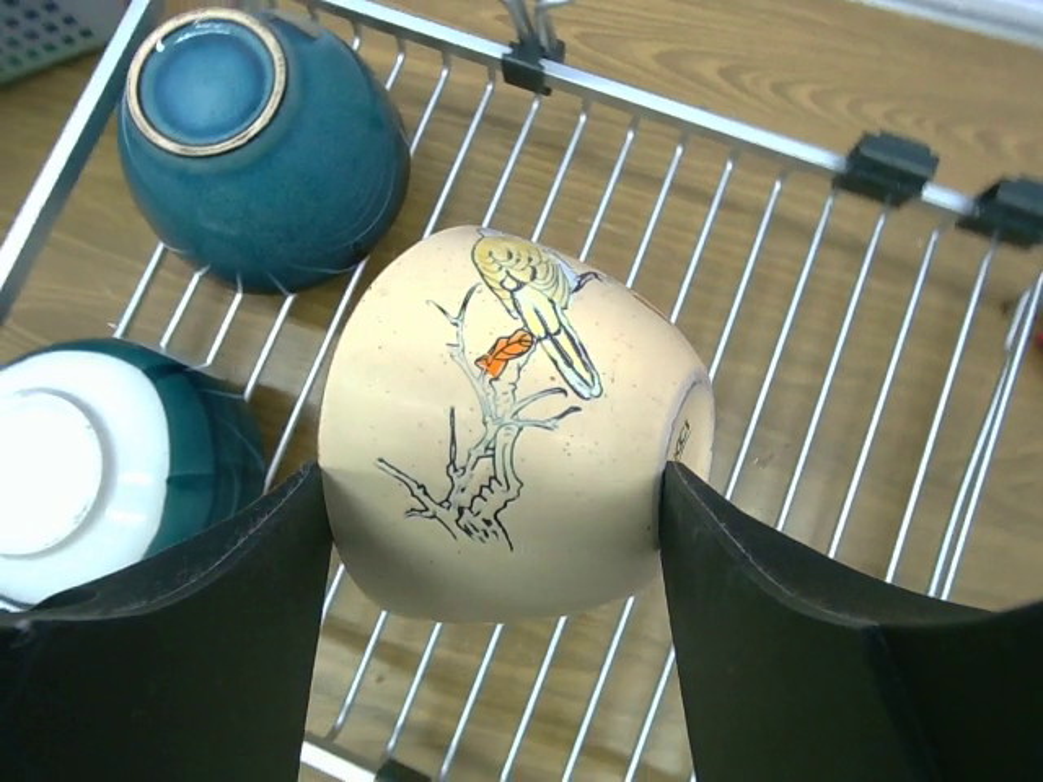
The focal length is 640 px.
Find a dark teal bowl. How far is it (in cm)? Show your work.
Location: (263, 142)
Endpoints: (117, 142), (410, 161)
Apparent size = √((410 − 117)² + (161 − 142)²) = 294 px
Physical size ≈ 11.4 cm
Distance from the camera = focal length × physical size / apparent size = 640 × 11.4 / 294 = 24.8 cm
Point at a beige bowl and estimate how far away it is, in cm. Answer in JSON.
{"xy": [512, 398], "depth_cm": 12.8}
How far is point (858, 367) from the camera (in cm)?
31.8
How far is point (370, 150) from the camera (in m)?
0.26
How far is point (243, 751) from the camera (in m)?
0.09
